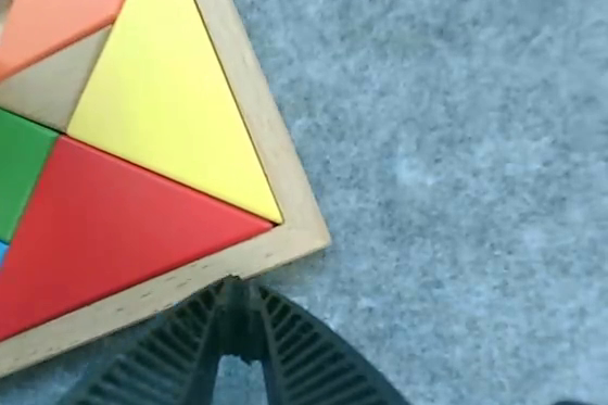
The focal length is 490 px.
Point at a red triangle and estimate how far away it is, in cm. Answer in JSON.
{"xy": [106, 225], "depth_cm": 13.6}
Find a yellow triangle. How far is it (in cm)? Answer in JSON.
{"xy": [157, 108], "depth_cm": 13.8}
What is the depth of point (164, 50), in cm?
14.0
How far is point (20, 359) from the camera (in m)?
0.137
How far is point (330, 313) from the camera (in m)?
0.133
